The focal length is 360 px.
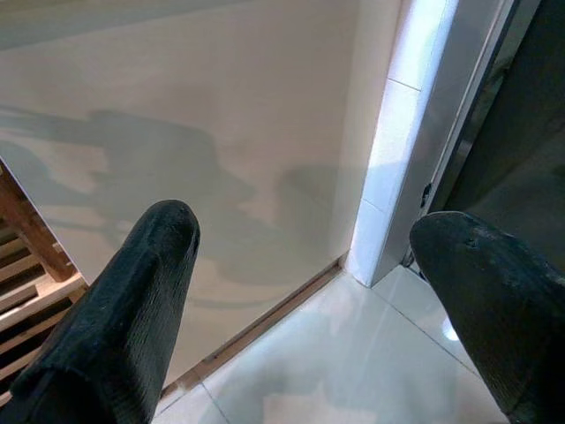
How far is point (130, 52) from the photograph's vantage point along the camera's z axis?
314mm

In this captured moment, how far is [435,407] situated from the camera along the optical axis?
0.765m

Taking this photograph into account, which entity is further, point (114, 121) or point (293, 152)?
point (293, 152)

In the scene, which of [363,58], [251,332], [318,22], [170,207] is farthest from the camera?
[251,332]

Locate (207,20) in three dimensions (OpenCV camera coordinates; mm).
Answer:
(-73, -183, 345)

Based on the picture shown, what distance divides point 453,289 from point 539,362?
0.97 inches

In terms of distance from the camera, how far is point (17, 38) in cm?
26.0

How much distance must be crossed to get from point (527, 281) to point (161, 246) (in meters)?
0.071

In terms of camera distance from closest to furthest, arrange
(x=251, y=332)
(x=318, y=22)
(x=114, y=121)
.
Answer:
1. (x=114, y=121)
2. (x=318, y=22)
3. (x=251, y=332)

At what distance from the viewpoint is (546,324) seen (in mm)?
60

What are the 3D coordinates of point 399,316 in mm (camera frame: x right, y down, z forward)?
(283, 261, 875)

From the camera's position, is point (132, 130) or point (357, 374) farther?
point (357, 374)

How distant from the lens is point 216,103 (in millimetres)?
405

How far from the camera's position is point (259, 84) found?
43.0 centimetres

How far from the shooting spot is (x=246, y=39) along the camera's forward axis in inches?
15.14

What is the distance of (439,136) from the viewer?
65.7cm

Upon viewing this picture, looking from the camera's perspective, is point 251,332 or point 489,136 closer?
point 489,136

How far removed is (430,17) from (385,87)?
0.407 ft

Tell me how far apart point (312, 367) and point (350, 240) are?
0.999ft

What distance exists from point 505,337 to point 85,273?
0.462 m

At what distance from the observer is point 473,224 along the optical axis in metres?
0.083

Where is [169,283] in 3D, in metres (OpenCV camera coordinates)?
(-0.024, 0.016, 0.076)

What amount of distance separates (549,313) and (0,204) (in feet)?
1.482
